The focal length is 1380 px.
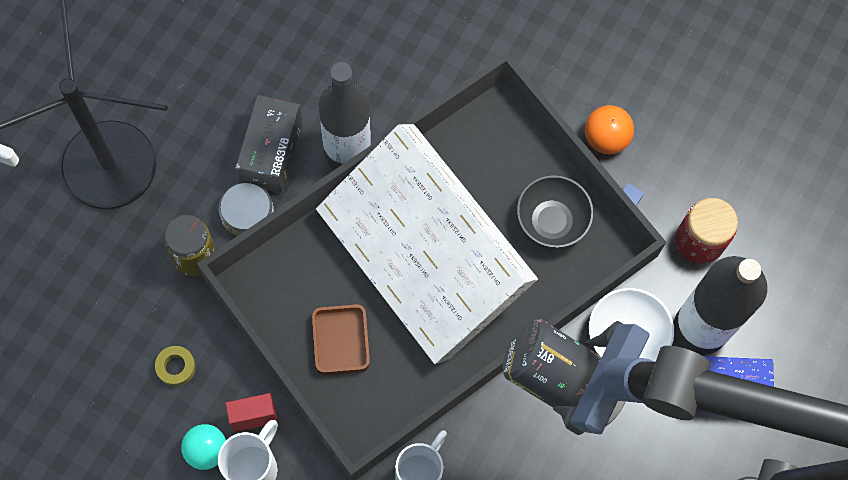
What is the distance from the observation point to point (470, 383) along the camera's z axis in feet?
6.742

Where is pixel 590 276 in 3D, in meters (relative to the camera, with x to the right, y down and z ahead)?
(0.263, 0.058, 2.187)

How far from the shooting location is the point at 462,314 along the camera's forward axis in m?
2.066

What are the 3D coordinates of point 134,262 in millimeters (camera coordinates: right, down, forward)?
(-457, 35, 2180)

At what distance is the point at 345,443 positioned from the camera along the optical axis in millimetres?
2095

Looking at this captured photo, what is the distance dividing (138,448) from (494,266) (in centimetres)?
60.4

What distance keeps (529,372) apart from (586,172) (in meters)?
0.565

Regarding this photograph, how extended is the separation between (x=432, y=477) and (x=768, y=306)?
1.957ft

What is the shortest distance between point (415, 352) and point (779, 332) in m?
0.572

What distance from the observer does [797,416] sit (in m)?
1.491

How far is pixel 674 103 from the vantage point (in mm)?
2287

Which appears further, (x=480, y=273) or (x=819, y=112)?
(x=819, y=112)

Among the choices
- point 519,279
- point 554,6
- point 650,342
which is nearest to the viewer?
point 519,279

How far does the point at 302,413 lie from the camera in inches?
82.85

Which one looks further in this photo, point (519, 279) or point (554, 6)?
point (554, 6)

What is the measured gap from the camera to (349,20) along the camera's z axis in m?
2.322

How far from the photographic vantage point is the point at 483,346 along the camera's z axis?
84.54 inches
